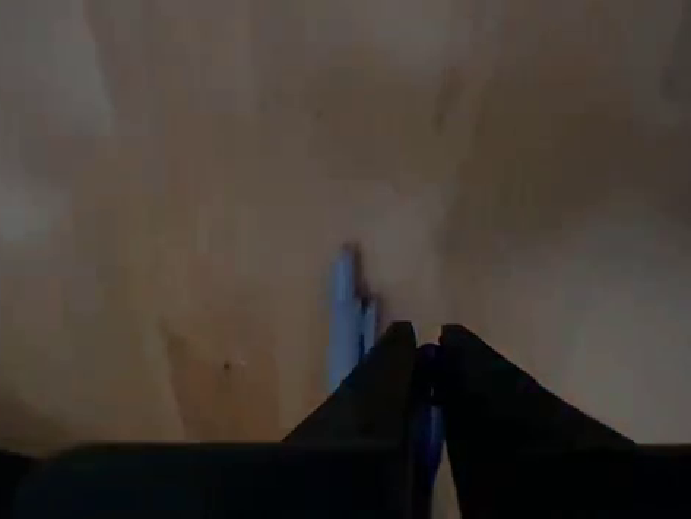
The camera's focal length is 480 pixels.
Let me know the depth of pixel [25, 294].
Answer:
The z-distance from the camera to pixel [25, 294] is 17.8 centimetres.
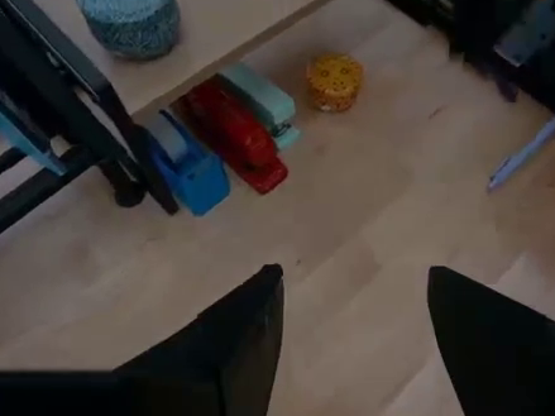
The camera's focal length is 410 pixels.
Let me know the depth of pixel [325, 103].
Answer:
The z-distance from the camera to pixel [325, 103] is 45.7 centimetres.
